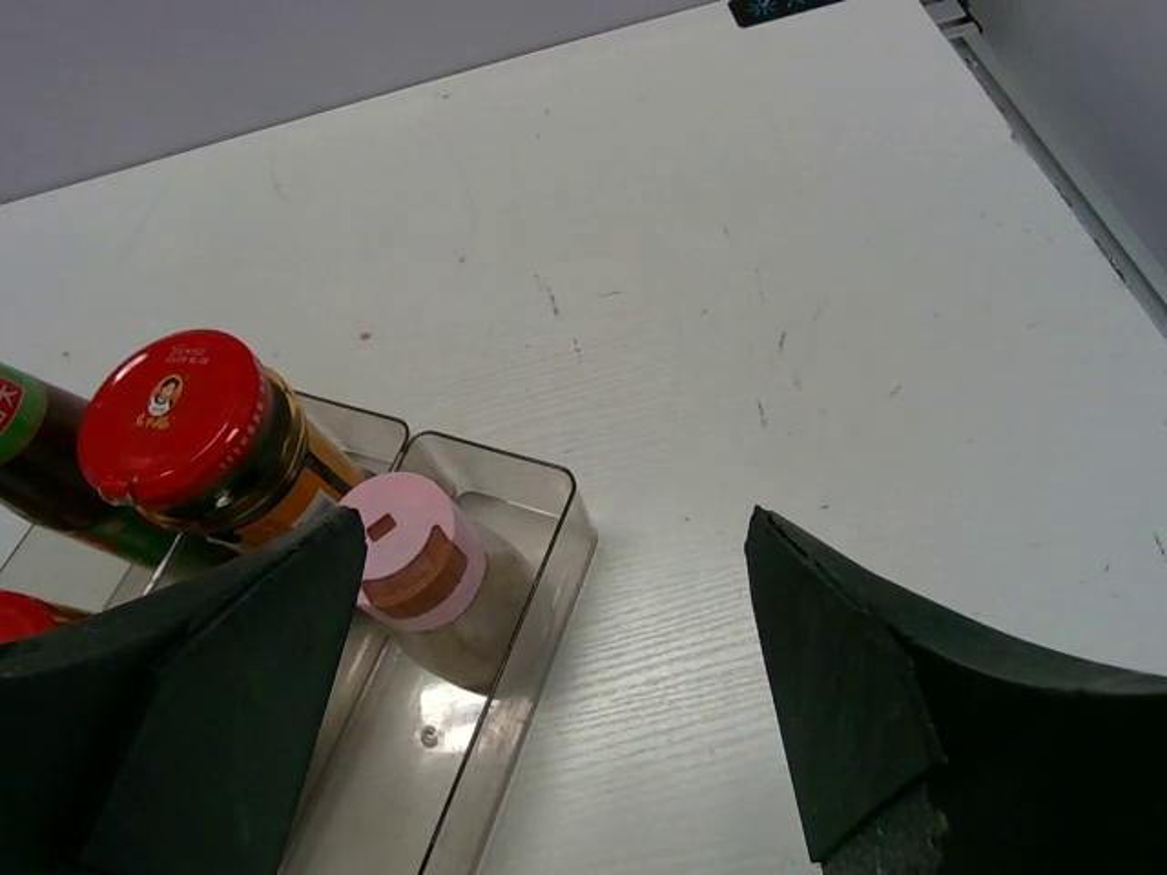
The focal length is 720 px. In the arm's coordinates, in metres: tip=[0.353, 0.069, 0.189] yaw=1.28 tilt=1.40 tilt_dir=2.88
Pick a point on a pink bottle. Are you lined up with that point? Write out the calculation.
Pink bottle: at (414, 547)
Going straight down, the gripper lands at: (649, 688)
Offset right in the picture ≈ -0.060 m
Offset up in the picture ≈ 0.024 m
Picture right, in the arm's axes = (cos(yaw), sin(yaw)) = (cos(1.28), sin(1.28)) = (0.287, 0.958)
Picture up, in the arm's axes = (-sin(yaw), cos(yaw)) = (-0.958, 0.287)
Move = offset right × picture right + offset up × picture up = -0.060 × (0.287, 0.958) + 0.024 × (-0.958, 0.287) = (-0.040, -0.051) m
Target = tip + move = (0.353, 0.069) + (-0.040, -0.051) = (0.313, 0.018) m
Distance to move = √((-0.040)² + (-0.051)²) = 0.065 m
Lined up (within 0.02 m)? 0.065 ≥ 0.02, so no
